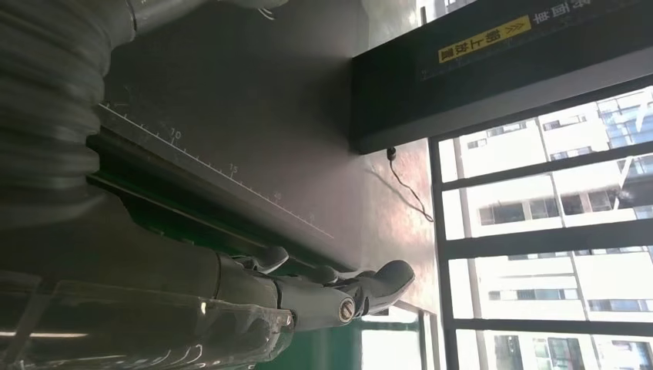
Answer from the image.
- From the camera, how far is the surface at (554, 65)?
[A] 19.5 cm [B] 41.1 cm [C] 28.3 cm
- C
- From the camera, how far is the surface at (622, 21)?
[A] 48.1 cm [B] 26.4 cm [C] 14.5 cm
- B
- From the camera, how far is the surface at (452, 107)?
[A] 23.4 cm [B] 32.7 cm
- B
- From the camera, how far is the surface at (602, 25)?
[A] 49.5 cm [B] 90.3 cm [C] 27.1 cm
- C
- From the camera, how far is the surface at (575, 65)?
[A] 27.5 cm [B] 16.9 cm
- A
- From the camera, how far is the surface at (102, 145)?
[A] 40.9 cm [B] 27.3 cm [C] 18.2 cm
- C
